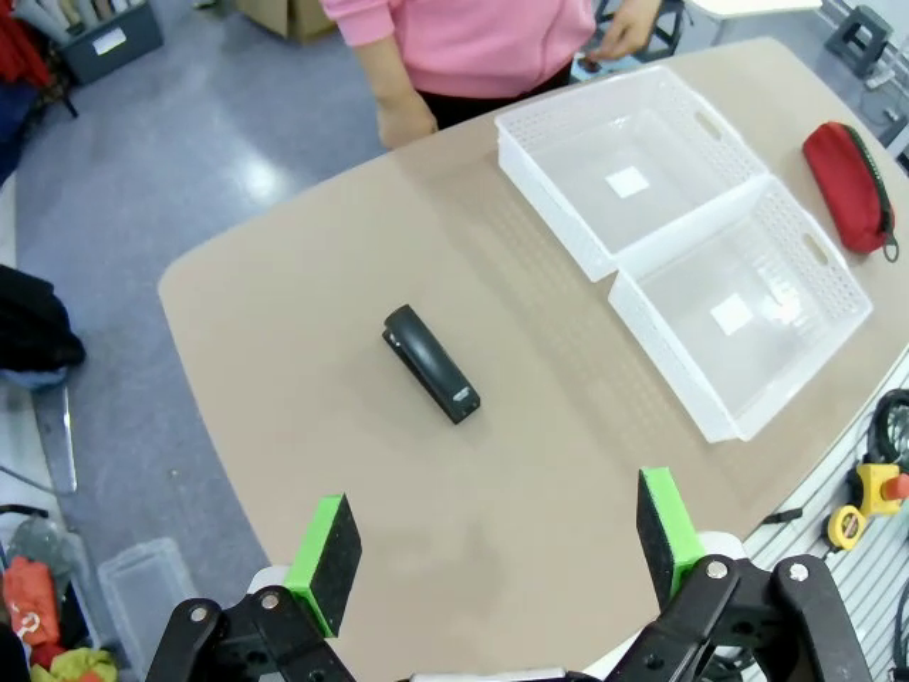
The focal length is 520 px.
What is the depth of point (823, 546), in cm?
57.9
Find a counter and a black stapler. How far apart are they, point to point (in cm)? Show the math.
Counter: at (540, 469), depth ≈ 47.9 cm
Black stapler: at (431, 365), depth ≈ 46.0 cm
Difference across the image ≈ 14.3 cm
Depth difference = 47.9 - 46.0 = 1.9 cm
Straight-line distance = √(difference across the image² + depth difference²) = √(14.3² + 1.9²) = 14.4 cm
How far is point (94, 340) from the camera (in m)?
1.43
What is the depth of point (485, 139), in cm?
61.6
